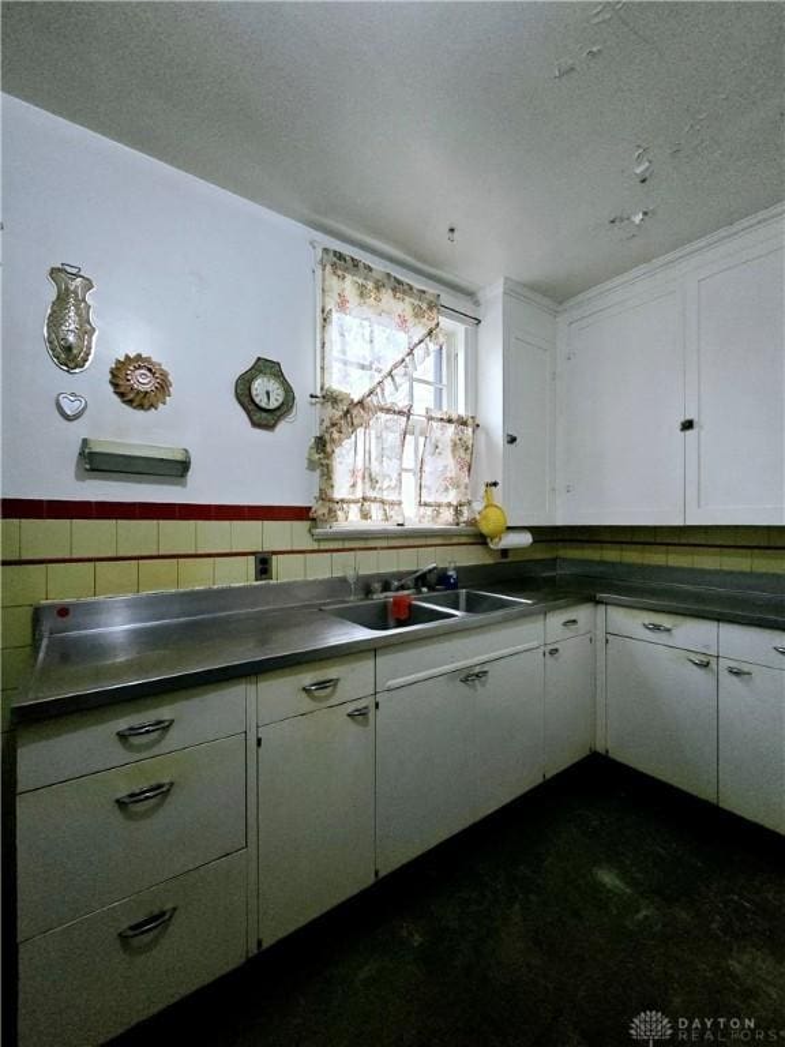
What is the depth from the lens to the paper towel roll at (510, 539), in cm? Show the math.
Opposite edges: (487, 542), (532, 536)
Real span parallel to the image plane ≈ 25.9 cm
Span in pixels = √((532 - 487)² + (542 - 536)²) = 45 px
Focal length ≈ 400 px
Distance = focal length × real span / span in pixels = 400 × 25.9 / 45 = 230.2 cm
